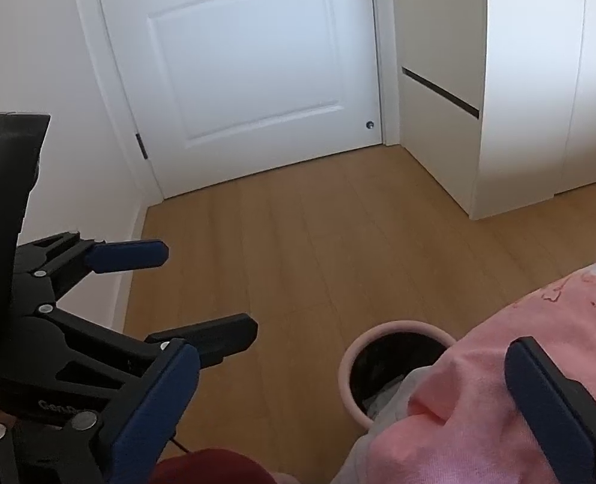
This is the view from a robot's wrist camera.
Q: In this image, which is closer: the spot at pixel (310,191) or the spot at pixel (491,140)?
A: The spot at pixel (491,140).
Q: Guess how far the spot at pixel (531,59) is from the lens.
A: 26.8 inches.
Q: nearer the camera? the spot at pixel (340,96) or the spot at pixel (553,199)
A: The spot at pixel (553,199).
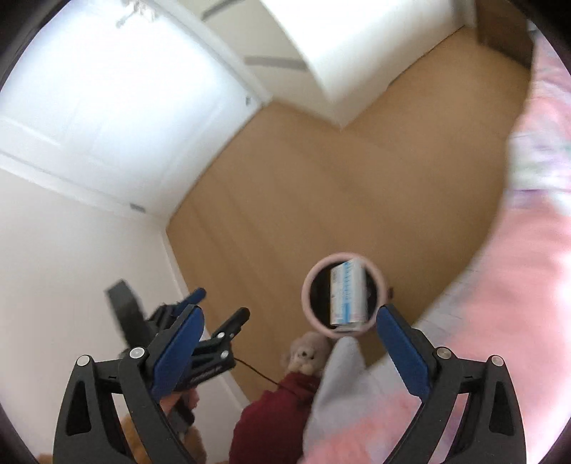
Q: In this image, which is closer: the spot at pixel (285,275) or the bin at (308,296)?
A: The bin at (308,296).
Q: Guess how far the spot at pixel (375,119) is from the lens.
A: 28.3 inches.
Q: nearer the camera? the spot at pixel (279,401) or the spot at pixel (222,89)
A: The spot at pixel (279,401).
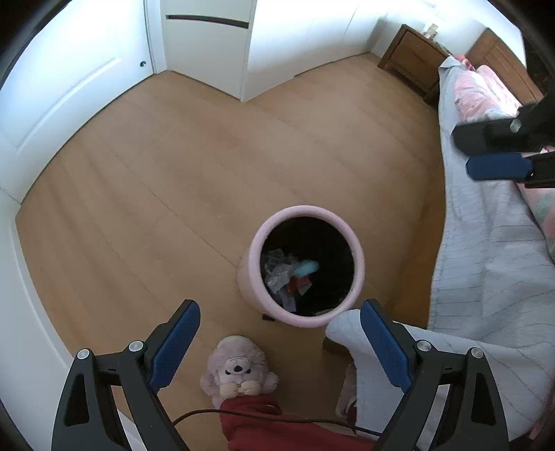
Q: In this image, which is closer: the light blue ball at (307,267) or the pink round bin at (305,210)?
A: The pink round bin.
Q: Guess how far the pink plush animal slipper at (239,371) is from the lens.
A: 14.2 inches.
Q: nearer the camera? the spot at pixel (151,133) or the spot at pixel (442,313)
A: The spot at pixel (442,313).
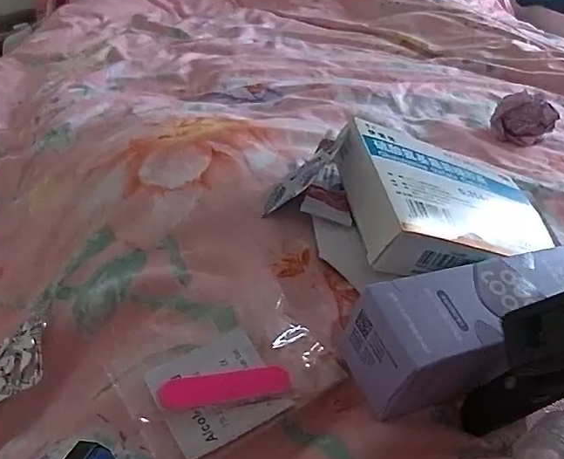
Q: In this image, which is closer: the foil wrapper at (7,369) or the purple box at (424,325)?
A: The purple box.
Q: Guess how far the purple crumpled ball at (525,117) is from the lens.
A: 17.9 inches.
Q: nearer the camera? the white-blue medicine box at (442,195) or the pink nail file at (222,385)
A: The pink nail file.
